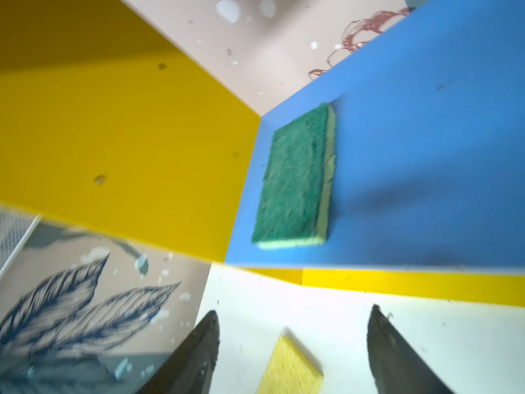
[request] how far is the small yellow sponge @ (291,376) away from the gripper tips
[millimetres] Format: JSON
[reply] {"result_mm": 245}
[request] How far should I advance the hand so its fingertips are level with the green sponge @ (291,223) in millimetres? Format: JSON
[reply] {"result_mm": 78}
